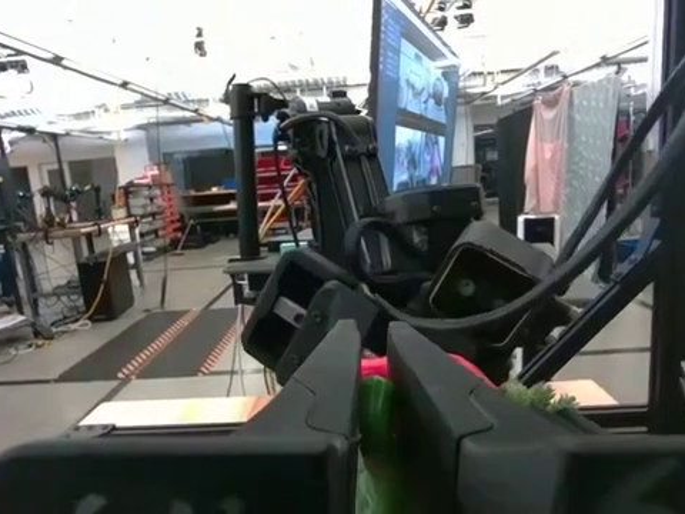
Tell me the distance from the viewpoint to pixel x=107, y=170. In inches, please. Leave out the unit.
192.1
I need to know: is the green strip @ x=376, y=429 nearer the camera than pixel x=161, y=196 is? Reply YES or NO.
YES.
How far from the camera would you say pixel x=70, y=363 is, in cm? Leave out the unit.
303.4
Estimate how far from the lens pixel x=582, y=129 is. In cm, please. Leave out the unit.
373.8
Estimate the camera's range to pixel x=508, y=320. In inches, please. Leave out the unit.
8.7
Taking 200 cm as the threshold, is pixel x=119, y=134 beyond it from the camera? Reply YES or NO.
YES.
